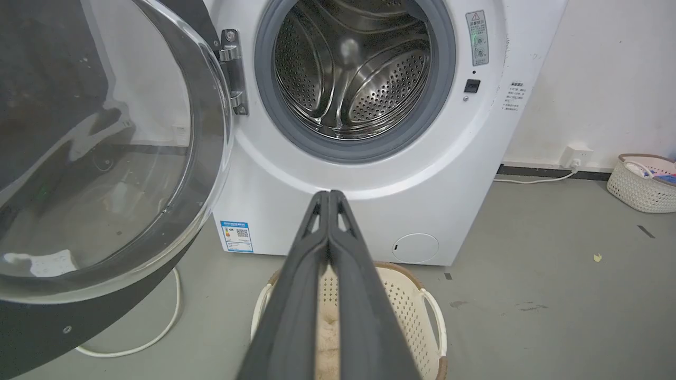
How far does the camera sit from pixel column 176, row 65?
27.3 centimeters or so.
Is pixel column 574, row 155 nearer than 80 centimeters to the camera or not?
No.
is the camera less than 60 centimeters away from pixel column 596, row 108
No.
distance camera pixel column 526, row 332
That's 56.9 centimeters.
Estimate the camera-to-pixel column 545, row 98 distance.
93.6 centimeters from the camera.
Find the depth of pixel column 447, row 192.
That's 54.3 centimeters.
